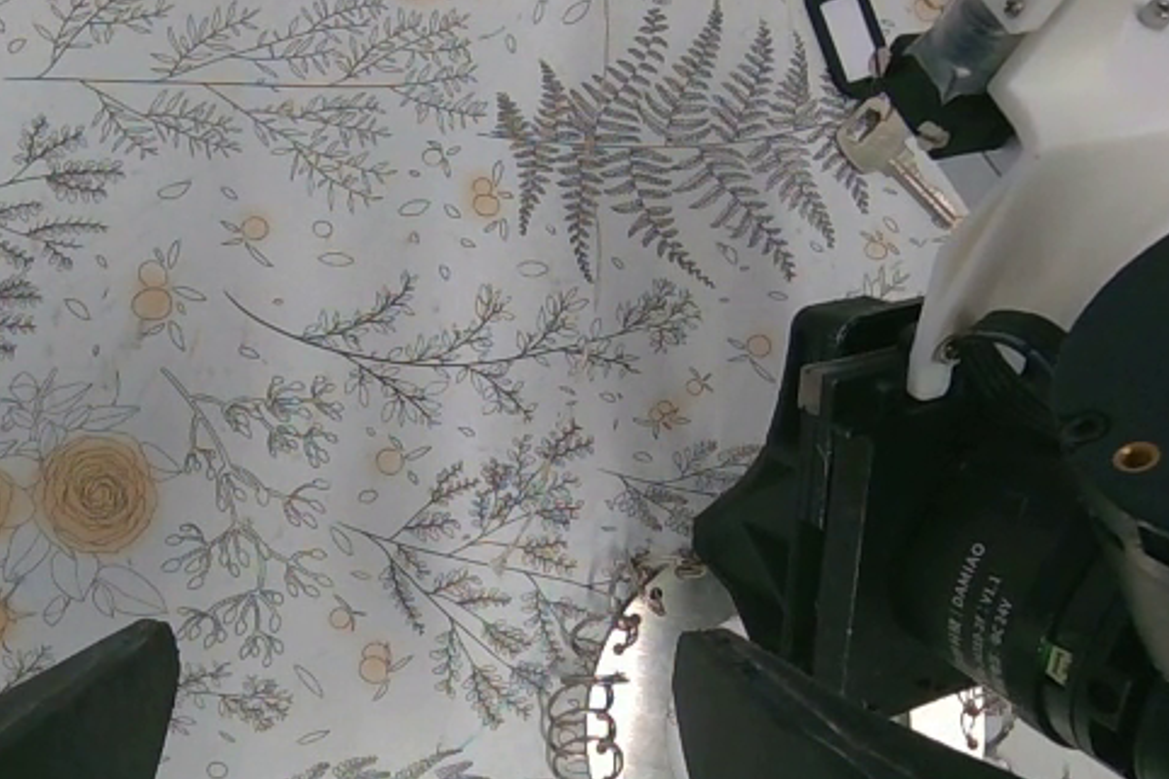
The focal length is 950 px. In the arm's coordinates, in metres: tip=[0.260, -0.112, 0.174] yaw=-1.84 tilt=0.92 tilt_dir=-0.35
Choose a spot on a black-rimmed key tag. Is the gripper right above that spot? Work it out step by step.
Black-rimmed key tag: pixel (845, 23)
Going straight down, the gripper lands at: (376, 607)
Error right in the picture: about 0.164 m
Error up in the picture: about 0.206 m
Picture right, in the arm's axes = (cos(yaw), sin(yaw)) = (cos(-1.84), sin(-1.84)) = (-0.266, -0.964)
Picture up, in the arm's axes = (-sin(yaw), cos(yaw)) = (0.964, -0.266)
Move = error right * picture right + error up * picture up = 0.164 * (-0.266, -0.964) + 0.206 * (0.964, -0.266) = (0.155, -0.213) m
Target = tip + move = (0.260, -0.112) + (0.155, -0.213) = (0.415, -0.325) m
Length of the move = sqrt(0.155^2 + (-0.213)^2) = 0.263 m
Lined up (within 0.02 m)? 0.263 >= 0.02, so no
